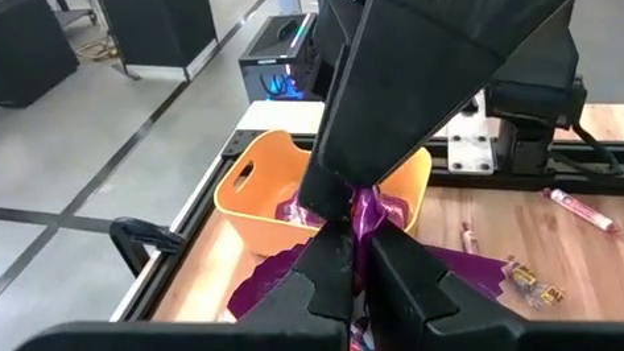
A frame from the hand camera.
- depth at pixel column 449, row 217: 474 millimeters.
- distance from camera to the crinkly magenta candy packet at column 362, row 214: 97 millimeters.
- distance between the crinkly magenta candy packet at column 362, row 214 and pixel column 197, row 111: 2603 millimeters.
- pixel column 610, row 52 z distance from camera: 2404 millimeters.
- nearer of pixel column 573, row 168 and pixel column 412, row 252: Pixel column 412, row 252.
